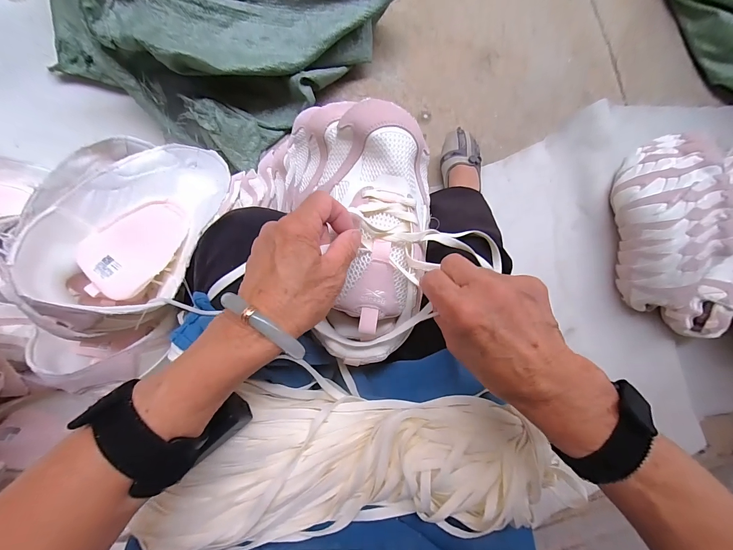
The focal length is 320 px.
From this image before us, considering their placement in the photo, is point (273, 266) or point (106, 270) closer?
point (273, 266)

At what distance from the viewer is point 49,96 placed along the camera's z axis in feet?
2.27

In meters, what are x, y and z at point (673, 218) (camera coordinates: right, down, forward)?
(0.628, -0.115, 0.663)

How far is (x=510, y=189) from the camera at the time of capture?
771 mm

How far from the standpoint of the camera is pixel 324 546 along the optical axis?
0.26 meters

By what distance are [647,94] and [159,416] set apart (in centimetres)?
128.1

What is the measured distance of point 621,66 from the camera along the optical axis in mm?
878

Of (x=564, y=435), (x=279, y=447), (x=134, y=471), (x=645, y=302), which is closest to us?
(x=134, y=471)

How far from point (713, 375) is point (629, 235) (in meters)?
0.41

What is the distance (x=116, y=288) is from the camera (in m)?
0.35

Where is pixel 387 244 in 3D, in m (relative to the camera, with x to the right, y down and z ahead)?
(0.018, -0.026, 0.281)

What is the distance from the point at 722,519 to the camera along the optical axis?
178mm

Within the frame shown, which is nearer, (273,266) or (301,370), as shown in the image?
(273,266)

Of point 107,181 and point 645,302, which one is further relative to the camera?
point 645,302

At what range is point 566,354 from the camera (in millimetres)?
208

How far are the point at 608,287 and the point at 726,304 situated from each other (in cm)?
19.5

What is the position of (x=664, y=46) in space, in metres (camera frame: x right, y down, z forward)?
(0.819, -0.627, 0.890)

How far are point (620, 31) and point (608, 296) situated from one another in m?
0.73

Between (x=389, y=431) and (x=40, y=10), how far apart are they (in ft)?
3.53

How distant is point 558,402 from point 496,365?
0.04m

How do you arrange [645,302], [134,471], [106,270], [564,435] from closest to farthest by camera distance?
[134,471] → [564,435] → [106,270] → [645,302]

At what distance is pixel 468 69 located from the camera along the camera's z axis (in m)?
0.82

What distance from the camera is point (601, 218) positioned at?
0.78 meters
